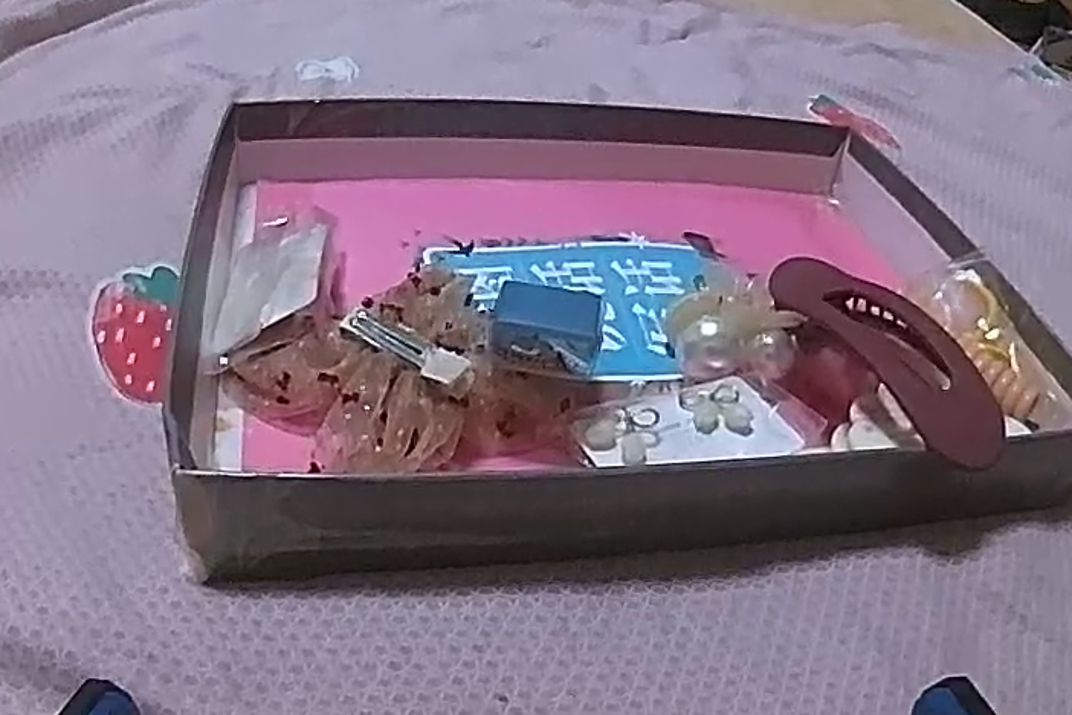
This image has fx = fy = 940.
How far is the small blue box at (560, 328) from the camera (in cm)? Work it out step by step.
Real size ≈ 3.2 cm
Opposite edges: (489, 315), (602, 336)
Apparent size = √((602 - 489)² + (336 - 315)²) = 115 px
Distance = focal length × real size / apparent size = 940 × 3.2 / 115 = 26.2 cm
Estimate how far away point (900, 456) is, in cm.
25.6
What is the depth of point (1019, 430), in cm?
28.8
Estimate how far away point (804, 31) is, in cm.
66.6
